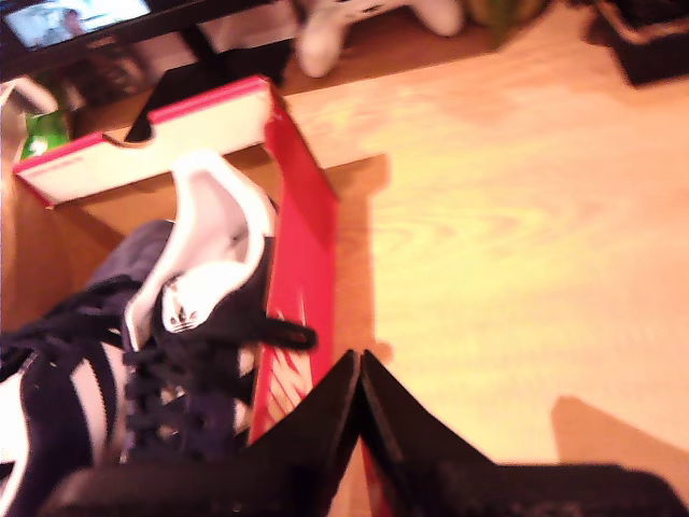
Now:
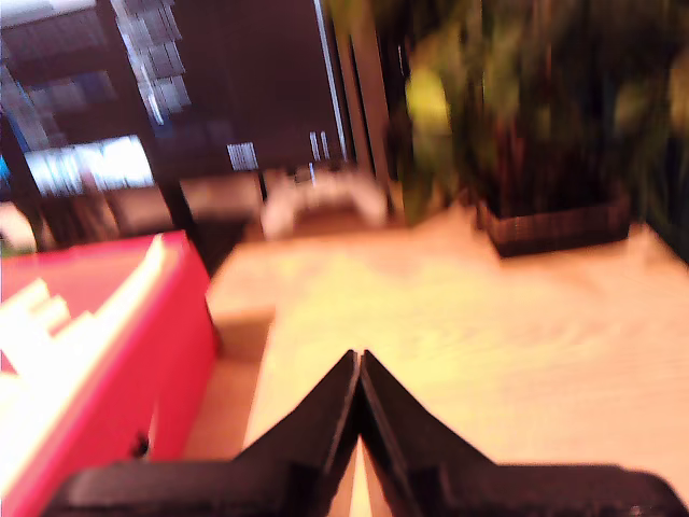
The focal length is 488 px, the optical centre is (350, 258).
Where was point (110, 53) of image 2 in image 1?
out of view
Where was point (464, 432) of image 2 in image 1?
[581, 357]
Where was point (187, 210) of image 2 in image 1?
[210, 45]
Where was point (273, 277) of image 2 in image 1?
[324, 136]
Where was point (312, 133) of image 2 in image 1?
out of view
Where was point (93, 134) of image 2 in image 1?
out of view
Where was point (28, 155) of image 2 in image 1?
[7, 12]
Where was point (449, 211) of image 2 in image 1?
[553, 12]
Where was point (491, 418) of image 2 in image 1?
[619, 338]
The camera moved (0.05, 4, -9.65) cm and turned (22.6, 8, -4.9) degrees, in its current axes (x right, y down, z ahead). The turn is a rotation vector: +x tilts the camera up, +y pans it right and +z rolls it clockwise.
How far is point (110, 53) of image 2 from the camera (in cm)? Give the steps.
In image 1: out of view, so can't triangulate
Depth by eye ≈ 46.0 cm
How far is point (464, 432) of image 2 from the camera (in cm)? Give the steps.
In image 1: (581, 357)
Lens distortion: small
Corrected for the turn = (581, 357) rotated by (-22.6, -8, 4.9) degrees = (516, 595)
Parallax in y = 595 - 432 = 163 px
Pixels from centre = 595 - 258 = 337 px
Depth = (focal length · move down - pixels from centre · move ahead) / parallax = (488 · 4 - 337 · (-9.65)) / 163 = (1952 - (-3252.05)) / 163 = 5204.05 / 163 = 31.9 cm
